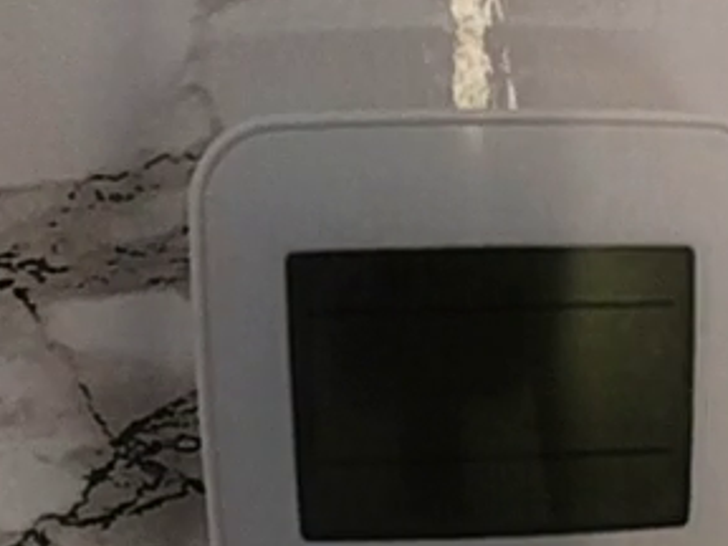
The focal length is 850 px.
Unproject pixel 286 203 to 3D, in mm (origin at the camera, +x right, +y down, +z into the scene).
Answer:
(-7, -6, 75)

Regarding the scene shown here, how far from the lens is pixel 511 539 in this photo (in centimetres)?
7.5

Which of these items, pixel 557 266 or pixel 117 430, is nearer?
pixel 557 266

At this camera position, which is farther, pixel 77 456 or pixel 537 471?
pixel 77 456

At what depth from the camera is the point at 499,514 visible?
0.246 ft

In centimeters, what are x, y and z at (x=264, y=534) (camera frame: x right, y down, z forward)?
(-1.0, 2.4, 7.7)

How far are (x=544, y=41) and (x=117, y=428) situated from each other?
0.064 meters

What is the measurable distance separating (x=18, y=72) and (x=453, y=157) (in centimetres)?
5.3

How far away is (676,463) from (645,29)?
0.047 meters

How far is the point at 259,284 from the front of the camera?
0.076 meters

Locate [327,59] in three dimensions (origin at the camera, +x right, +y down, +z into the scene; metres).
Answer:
(-0.004, -0.023, 0.090)

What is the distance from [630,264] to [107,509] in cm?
6.5

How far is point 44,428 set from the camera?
3.73 inches

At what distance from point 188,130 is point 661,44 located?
0.052 metres

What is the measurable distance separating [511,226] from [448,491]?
0.080ft

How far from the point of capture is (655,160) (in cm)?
7.3

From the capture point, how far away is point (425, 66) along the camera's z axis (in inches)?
3.52

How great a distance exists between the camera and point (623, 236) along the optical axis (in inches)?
2.87

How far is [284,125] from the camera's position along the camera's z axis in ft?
0.248

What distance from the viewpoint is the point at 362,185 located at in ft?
0.245
